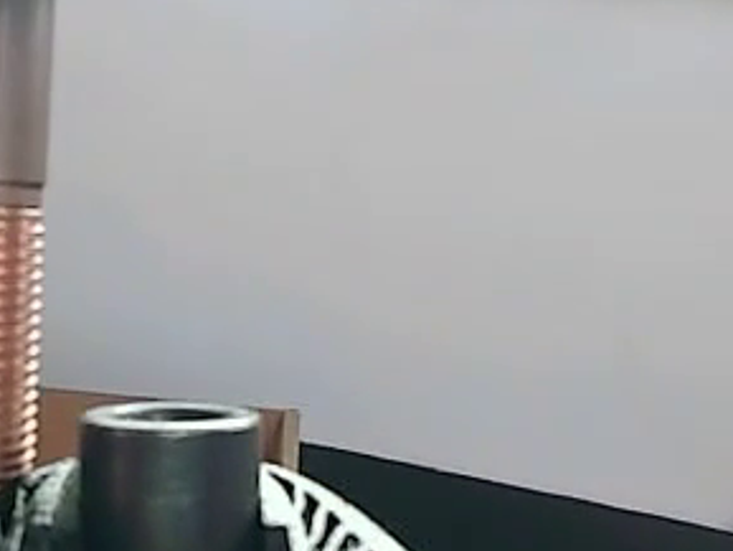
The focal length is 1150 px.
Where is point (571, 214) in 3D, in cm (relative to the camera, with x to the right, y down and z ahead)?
(8.0, -2.4, 47.2)

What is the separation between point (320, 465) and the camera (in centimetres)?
52.1

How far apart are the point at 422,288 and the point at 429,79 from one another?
86 mm

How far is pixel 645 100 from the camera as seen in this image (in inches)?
17.91

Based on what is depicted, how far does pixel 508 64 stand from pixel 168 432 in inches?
14.32

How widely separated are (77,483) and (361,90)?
368mm

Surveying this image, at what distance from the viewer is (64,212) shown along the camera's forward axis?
522mm

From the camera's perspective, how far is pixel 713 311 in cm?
46.9

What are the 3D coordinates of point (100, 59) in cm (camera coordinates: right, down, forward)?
(-11.6, -9.5, 49.8)

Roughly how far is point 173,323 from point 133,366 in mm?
32

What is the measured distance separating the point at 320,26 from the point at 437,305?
0.12m

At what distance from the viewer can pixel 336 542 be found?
0.12 meters

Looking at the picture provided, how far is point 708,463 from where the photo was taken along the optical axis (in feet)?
1.59

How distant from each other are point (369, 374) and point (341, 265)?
1.98 inches

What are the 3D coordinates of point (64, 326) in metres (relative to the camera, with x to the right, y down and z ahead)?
(-0.143, 0.024, 0.537)

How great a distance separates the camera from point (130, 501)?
0.390ft

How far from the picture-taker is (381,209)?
1.602 feet

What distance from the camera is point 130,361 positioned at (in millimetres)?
534
